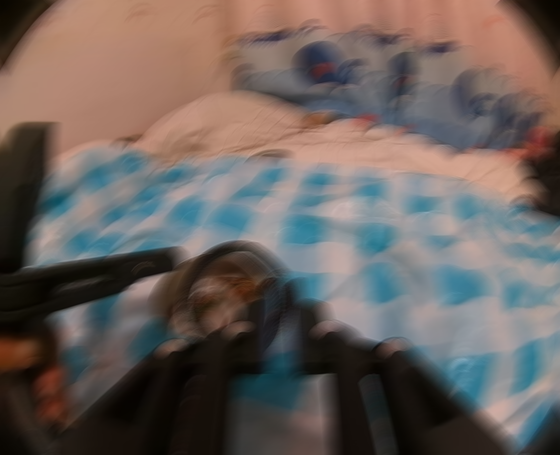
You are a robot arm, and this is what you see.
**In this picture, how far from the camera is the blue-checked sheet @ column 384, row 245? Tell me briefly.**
Looks like 27.5 cm.

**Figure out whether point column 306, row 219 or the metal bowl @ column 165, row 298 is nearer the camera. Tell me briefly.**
The metal bowl @ column 165, row 298, I think.

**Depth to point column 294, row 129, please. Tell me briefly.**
Estimated at 80.6 cm.

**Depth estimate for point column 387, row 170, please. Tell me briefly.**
That's 51.0 cm.

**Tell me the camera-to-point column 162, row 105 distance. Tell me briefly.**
Approximately 79.0 cm.

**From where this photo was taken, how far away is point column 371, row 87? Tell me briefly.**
Around 68.4 cm.

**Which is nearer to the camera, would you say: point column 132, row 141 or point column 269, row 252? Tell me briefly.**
Closer: point column 269, row 252

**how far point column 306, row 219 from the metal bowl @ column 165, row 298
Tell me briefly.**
About 22.4 cm apart.

